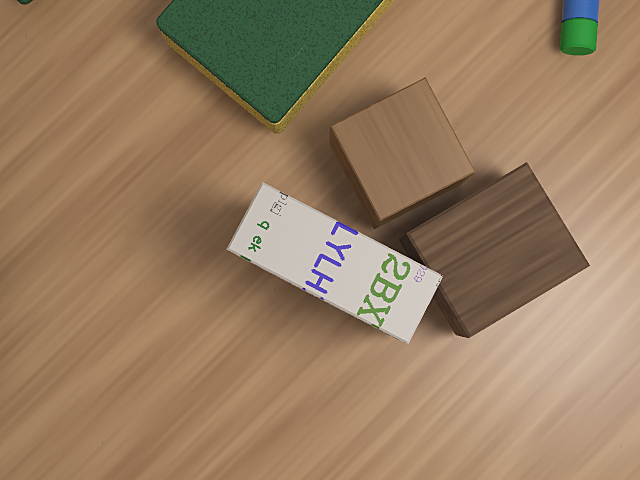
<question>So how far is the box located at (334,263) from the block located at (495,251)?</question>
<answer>80mm.</answer>
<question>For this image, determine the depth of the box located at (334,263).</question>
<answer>343mm.</answer>
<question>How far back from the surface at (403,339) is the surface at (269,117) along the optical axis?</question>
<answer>60mm.</answer>
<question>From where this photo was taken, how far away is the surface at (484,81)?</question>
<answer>434mm.</answer>
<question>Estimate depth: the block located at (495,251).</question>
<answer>387mm.</answer>
